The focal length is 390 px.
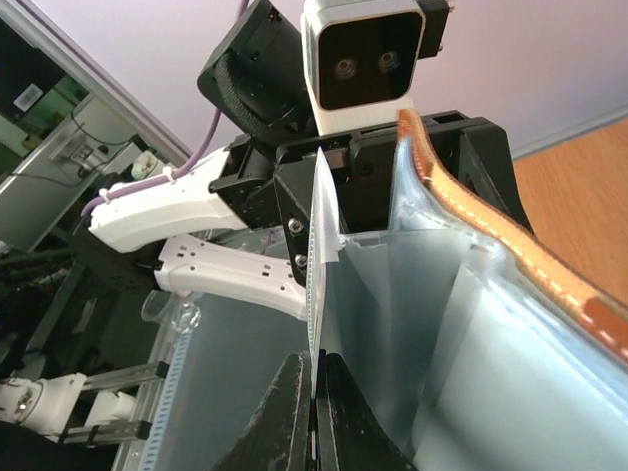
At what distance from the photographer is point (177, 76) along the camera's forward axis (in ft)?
2.038

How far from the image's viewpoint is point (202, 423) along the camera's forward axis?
2.176ft

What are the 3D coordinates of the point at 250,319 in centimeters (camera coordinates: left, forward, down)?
(12.0, 74.4, 15.9)

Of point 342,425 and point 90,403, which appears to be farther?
point 90,403

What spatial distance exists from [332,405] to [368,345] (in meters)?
0.037

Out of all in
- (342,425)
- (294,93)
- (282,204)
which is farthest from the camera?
(294,93)

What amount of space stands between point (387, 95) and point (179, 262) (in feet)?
1.133

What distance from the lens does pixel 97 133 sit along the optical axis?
79.1cm

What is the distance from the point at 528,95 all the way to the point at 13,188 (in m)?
0.945

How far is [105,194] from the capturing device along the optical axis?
405 mm

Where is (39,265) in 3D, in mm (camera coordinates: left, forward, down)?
(2511, 3544, 274)

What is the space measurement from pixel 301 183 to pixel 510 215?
8.4cm

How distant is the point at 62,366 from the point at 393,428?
128.30 inches

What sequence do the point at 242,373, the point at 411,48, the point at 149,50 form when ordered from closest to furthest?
1. the point at 411,48
2. the point at 149,50
3. the point at 242,373

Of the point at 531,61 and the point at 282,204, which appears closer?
the point at 282,204

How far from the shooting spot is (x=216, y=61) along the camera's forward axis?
22.5 centimetres

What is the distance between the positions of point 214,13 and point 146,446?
735 mm

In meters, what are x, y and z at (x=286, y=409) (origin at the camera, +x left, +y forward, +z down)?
(0.005, 0.067, 0.030)

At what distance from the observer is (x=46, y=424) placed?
2.805 feet

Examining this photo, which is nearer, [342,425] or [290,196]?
[342,425]

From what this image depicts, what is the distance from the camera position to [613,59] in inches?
21.37

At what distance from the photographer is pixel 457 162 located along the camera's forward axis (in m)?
0.187

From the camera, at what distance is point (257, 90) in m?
0.234
